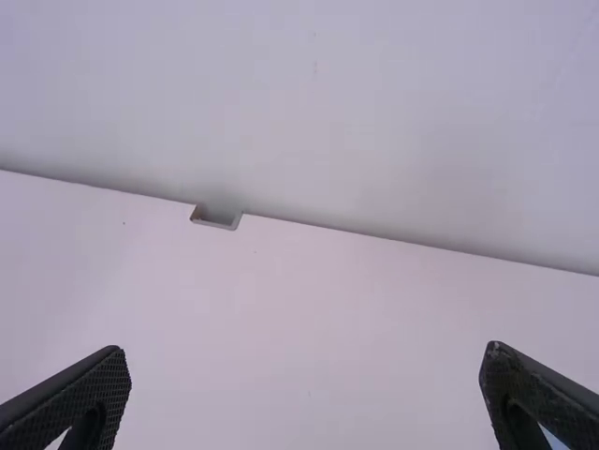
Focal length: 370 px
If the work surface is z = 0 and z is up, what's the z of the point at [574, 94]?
Approx. 20.6 cm.

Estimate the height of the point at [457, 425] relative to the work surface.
Approx. 0.0 cm.

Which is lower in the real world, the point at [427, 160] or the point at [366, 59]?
The point at [427, 160].

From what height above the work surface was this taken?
Approx. 36.2 cm.

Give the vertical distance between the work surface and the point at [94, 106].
Approx. 11.7 cm.

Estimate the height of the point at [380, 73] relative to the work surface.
Approx. 20.1 cm.

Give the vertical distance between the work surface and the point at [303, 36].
Approx. 22.6 cm.

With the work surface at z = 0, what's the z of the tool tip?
Approx. 26.8 cm.

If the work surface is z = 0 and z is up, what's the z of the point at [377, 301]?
Approx. 0.0 cm.

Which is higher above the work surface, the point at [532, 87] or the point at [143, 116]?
The point at [532, 87].

